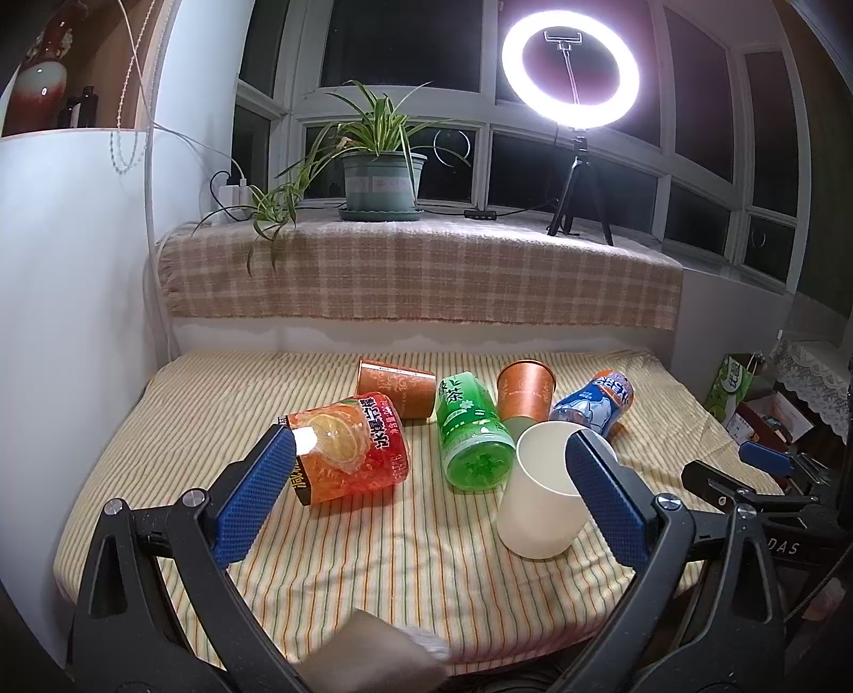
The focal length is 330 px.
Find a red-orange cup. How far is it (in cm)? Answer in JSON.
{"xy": [410, 388], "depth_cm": 34.2}
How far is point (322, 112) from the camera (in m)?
0.928
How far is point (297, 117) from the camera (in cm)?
91.5
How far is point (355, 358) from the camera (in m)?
0.490
